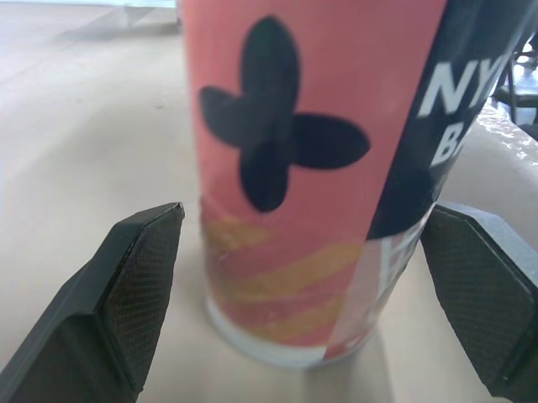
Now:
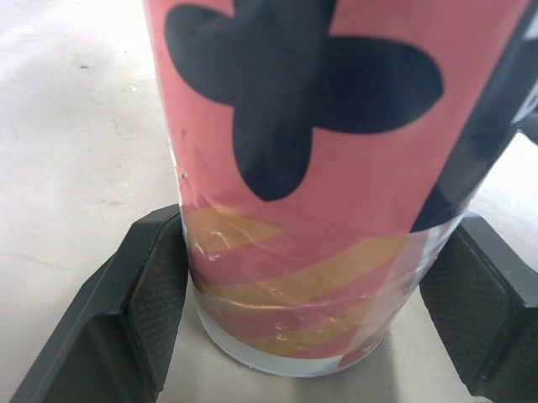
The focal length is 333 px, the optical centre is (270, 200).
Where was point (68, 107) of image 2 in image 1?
[146, 139]
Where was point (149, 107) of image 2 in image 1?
hidden
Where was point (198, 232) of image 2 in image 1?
moved
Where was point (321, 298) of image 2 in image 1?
moved
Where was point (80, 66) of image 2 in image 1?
[155, 107]
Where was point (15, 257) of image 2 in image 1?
hidden
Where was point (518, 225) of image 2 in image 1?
out of view
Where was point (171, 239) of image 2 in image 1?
on the gripper
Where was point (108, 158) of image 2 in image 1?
[179, 182]
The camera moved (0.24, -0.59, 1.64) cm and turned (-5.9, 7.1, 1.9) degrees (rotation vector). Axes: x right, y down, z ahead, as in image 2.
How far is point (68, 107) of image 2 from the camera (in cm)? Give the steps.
Match in image 1: (146, 139)
Lens distortion: small
Without the rotation = (146, 139) rotated by (5.9, -7.1, -1.9) degrees = (90, 103)
Shift in x = 90 - 68 = 22 px
Pixels from centre = 90 - 270 = -180 px
Depth = (focal length * move right - pixels from centre * move ahead) / shift = (333 * 0.24 - (-180) * 1.64) / 22 = (79.92 - (-295.2)) / 22 = 375.12 / 22 = 17.1 cm
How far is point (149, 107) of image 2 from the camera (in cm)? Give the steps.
Match in image 1: hidden, so can't triangulate
Depth ≈ 16.9 cm
